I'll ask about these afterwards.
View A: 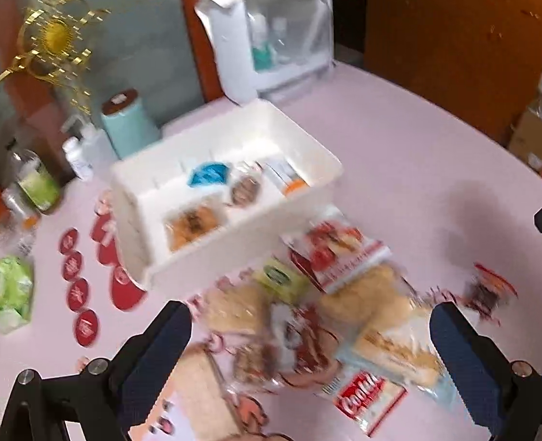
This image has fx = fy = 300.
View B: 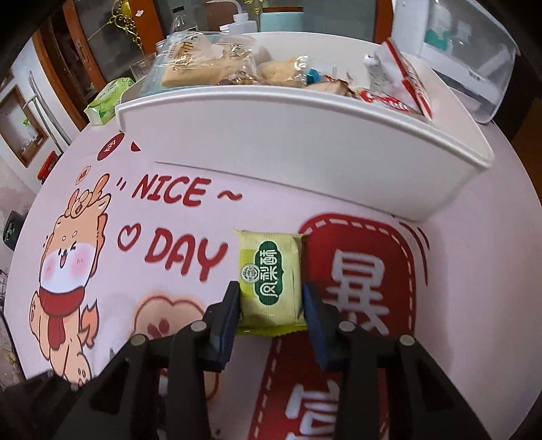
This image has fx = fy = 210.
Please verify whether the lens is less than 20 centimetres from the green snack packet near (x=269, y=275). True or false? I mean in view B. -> True
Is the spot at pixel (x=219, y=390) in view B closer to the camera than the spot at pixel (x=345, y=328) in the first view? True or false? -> True
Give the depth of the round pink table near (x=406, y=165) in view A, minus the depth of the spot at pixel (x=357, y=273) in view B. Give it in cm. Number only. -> 35.7
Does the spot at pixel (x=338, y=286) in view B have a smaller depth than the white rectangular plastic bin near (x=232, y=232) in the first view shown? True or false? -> True
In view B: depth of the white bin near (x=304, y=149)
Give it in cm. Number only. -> 11.4
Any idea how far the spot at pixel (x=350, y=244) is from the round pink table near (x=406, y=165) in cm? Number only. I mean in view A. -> 23.7
